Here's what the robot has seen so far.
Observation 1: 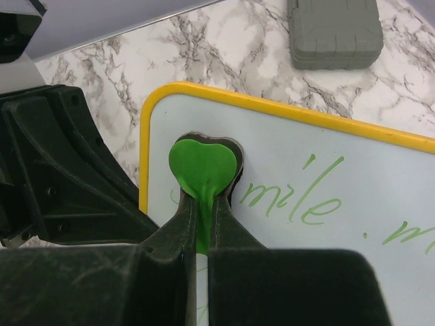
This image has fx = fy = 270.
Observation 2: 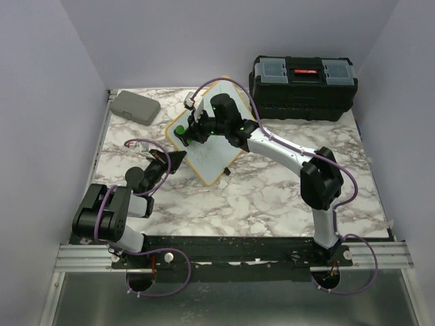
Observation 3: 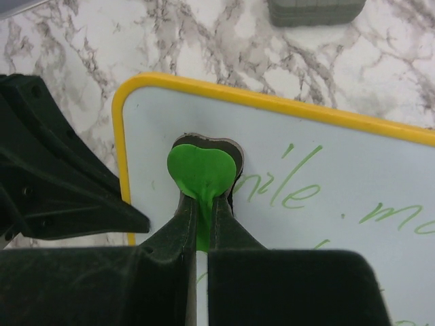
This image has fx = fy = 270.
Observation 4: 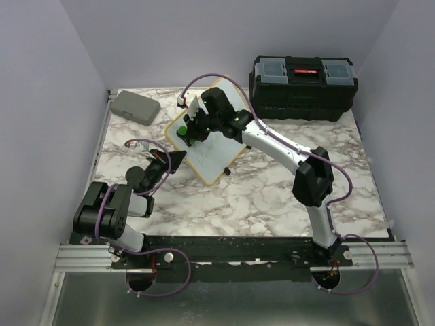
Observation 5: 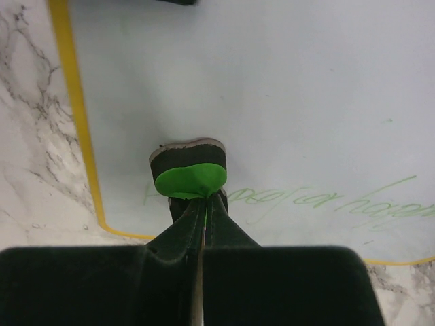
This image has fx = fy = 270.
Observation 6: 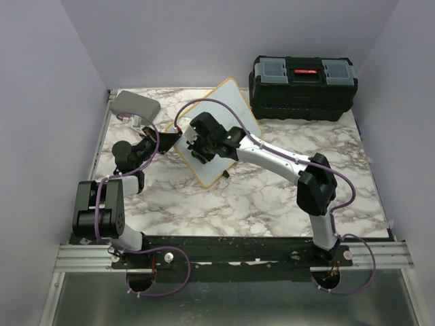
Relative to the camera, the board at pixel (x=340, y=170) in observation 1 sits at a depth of 14.0 centimeters.
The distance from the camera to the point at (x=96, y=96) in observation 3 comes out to 36.4 centimeters.
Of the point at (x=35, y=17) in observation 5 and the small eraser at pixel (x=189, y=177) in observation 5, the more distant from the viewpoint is the point at (x=35, y=17) in observation 5.
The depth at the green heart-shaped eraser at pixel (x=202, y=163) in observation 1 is 12.9 centimeters.
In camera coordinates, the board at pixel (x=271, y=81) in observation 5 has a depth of 10.2 centimeters.
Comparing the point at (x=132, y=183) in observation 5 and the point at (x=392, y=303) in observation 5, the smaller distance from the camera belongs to the point at (x=132, y=183) in observation 5.
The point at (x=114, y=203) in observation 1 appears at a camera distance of 17.7 centimeters.
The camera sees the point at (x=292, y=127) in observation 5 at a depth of 12.3 centimeters.
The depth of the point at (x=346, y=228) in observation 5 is 22.4 centimeters.
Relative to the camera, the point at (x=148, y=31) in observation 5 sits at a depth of 8.6 centimeters.
